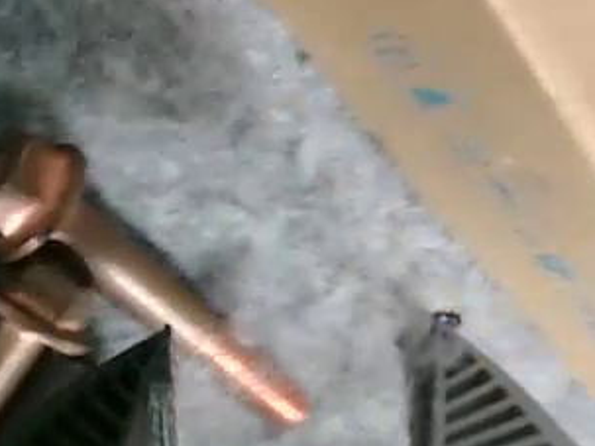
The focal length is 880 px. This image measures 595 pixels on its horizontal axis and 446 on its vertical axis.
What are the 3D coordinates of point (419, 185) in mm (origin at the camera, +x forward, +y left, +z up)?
(172, -23, 7)

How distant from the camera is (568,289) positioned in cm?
17.1

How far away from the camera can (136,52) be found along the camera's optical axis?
0.446 feet

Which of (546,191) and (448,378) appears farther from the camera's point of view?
(546,191)

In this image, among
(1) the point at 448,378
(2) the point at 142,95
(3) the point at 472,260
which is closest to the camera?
(1) the point at 448,378

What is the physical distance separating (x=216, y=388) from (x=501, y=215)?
59mm

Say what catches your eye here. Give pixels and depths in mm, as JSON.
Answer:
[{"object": "cardboard box", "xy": [505, 134], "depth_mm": 137}, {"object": "top bolt", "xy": [154, 285], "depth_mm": 136}]

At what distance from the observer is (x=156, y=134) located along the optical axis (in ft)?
0.46

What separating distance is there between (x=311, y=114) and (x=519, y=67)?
0.149 feet

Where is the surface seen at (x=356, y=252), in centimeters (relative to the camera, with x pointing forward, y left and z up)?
(16.8, -1.1, -0.6)

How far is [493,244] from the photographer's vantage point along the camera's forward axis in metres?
0.17

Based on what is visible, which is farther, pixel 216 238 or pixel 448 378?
pixel 216 238

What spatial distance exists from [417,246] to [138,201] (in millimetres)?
62

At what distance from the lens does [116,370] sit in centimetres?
12.1

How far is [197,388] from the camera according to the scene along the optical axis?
152 mm

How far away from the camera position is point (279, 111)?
0.503ft

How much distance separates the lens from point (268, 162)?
0.503 feet

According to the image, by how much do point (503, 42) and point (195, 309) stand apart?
6.1 cm
